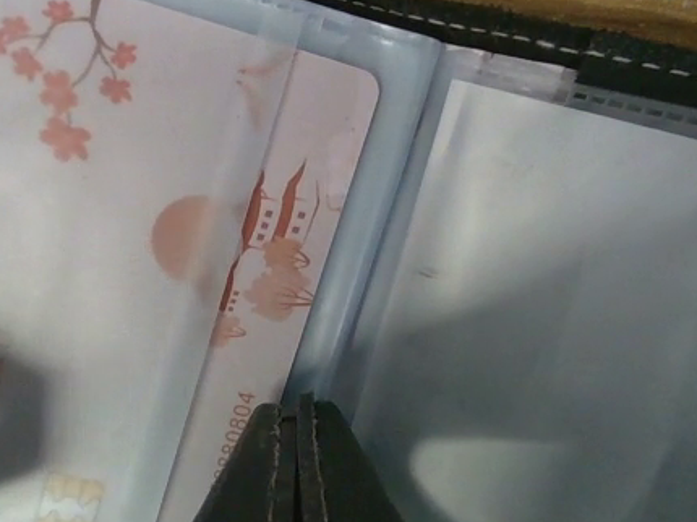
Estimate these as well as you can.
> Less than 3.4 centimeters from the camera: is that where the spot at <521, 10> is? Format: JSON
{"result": false}
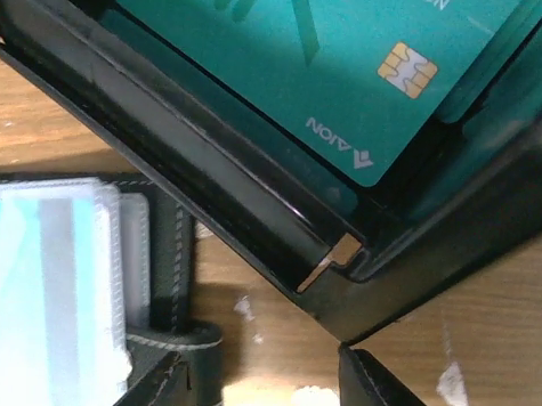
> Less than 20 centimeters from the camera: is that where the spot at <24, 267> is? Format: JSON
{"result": true}
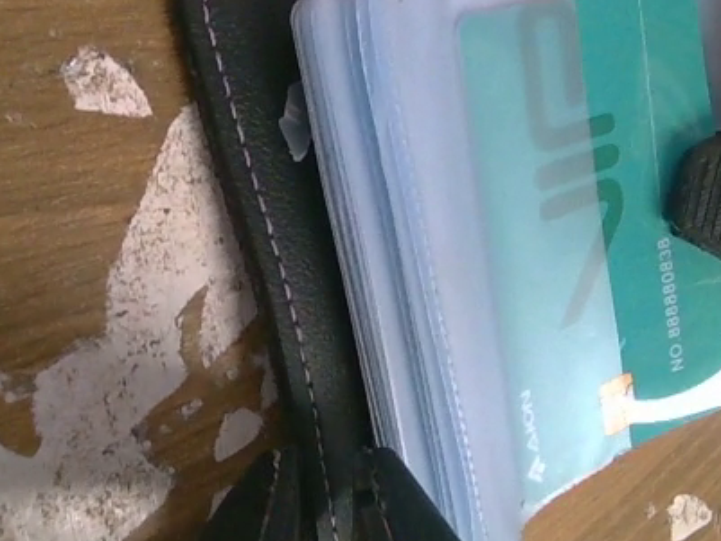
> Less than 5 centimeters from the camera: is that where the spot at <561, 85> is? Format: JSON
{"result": false}
